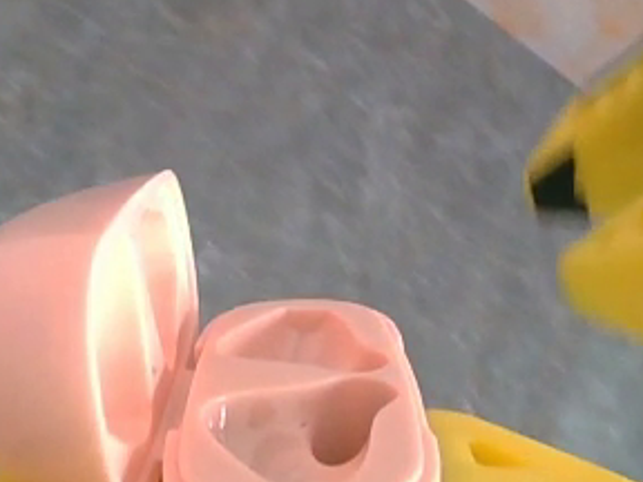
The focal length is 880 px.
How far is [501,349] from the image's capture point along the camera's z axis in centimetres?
56.2

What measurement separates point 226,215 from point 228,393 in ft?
1.51

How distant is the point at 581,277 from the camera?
0.21 metres

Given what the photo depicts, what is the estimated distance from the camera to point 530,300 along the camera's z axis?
1.938 ft

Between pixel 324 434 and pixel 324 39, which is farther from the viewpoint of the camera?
pixel 324 39

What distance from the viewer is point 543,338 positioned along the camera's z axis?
0.58 metres

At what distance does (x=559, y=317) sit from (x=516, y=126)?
156 millimetres

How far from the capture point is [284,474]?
69 mm

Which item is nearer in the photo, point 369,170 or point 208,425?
point 208,425

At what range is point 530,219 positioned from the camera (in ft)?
2.06

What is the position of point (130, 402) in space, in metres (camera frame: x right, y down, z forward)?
(-0.014, 0.012, 0.066)

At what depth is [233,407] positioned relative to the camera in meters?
0.07

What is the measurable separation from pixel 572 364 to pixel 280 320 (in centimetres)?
52.1

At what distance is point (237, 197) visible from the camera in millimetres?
538

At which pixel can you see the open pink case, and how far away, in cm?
(289, 427), 7.2 cm

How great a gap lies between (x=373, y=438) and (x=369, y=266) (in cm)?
48.5

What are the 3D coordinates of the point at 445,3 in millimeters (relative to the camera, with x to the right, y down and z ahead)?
(102, -195, 706)

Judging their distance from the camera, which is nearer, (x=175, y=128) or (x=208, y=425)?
(x=208, y=425)
